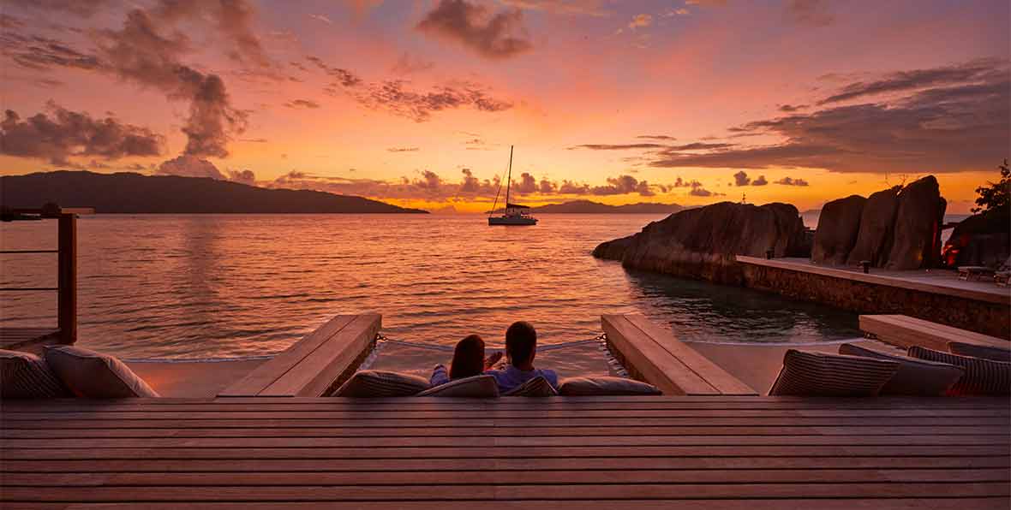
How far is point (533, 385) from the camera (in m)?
3.213
